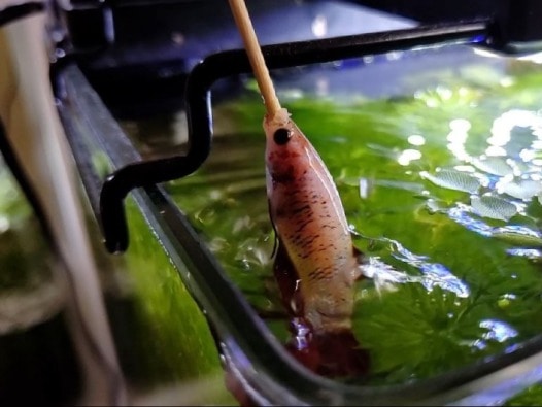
Width-wise, the fish comes in at 1.3 centimeters.
The photo places the fish at a depth of 20.0 centimeters.
